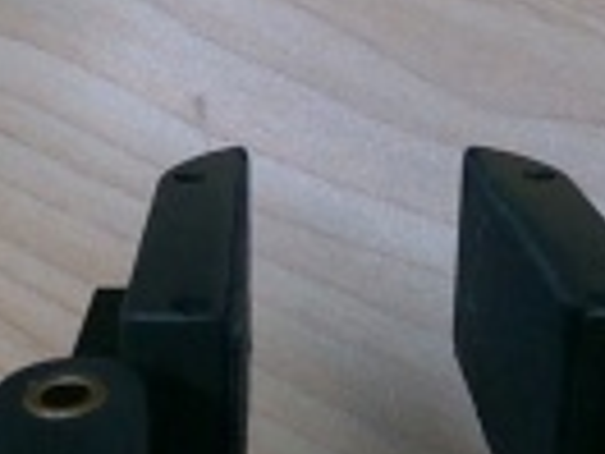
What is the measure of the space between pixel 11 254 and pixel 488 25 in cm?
7.9

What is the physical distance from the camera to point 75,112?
0.494ft

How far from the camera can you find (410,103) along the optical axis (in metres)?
0.147

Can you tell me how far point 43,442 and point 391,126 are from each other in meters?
0.092

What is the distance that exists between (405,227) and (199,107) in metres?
0.036

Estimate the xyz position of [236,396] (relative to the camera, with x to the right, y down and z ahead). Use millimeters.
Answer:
(-5, 12, 74)

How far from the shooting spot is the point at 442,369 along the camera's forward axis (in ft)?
0.432

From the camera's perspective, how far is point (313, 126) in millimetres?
147

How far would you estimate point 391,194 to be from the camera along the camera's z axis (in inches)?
5.58

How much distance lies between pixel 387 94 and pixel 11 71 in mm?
59

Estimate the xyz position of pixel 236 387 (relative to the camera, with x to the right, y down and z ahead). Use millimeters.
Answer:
(-5, 12, 74)

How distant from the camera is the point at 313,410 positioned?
0.131 m

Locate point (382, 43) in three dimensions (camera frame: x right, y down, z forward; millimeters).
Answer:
(12, -28, 151)

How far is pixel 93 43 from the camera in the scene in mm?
155

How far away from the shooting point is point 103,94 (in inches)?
5.96

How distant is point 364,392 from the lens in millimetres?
131
